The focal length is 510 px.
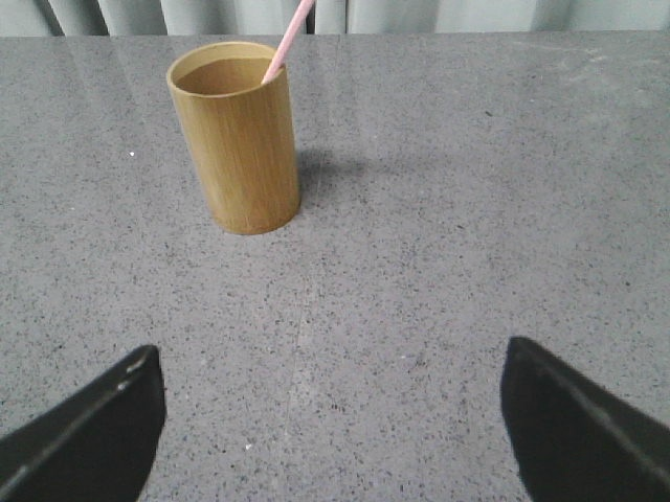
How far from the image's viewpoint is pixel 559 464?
92 millimetres

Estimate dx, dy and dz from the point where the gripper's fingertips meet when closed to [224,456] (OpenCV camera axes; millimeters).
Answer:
(-65, 95, 186)

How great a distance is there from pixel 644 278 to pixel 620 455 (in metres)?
0.359

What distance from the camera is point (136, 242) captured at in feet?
1.404

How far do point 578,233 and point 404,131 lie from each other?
19.6 centimetres

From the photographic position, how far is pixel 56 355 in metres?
0.355

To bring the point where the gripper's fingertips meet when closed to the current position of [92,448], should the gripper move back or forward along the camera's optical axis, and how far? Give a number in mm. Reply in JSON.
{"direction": "back", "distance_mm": 33}

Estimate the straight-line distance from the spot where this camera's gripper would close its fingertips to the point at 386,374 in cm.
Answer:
22.7

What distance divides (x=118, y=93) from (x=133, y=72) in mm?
47

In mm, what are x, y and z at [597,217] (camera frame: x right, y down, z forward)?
(218, -18, 427)

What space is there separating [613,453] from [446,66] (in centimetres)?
59.4

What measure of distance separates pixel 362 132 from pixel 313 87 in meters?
0.106

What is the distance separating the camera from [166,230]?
43.5 centimetres

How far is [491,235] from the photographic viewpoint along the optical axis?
0.417 m

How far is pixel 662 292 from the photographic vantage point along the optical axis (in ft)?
1.213

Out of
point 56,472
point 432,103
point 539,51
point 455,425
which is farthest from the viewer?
point 539,51

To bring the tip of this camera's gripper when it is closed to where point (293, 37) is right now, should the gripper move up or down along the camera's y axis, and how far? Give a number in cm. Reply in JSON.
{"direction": "up", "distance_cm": 16.4}

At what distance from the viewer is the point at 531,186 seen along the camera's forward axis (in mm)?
456

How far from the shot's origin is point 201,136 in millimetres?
360

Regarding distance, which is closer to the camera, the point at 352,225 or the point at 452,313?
the point at 452,313

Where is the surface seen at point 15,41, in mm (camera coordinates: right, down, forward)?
(-430, -269, 706)

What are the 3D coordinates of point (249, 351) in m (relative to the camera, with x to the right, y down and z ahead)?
(-0.056, 0.077, 0.350)

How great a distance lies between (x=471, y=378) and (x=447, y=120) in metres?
0.296

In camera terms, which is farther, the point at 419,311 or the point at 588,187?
the point at 588,187

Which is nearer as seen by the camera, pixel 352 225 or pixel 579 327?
pixel 579 327

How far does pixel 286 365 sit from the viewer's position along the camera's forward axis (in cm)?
34.2

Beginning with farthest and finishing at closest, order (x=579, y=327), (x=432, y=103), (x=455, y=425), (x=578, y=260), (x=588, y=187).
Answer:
1. (x=432, y=103)
2. (x=588, y=187)
3. (x=578, y=260)
4. (x=579, y=327)
5. (x=455, y=425)
